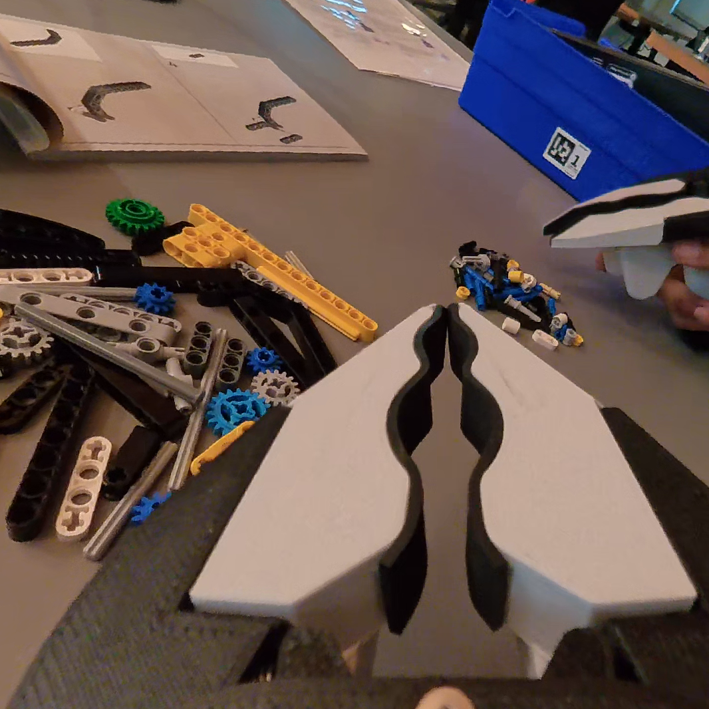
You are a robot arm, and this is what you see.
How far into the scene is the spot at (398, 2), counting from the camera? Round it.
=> 30 inches.
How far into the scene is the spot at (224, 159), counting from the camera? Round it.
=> 13 inches.
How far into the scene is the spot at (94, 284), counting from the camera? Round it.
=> 9 inches.
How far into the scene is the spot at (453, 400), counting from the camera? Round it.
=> 10 inches.
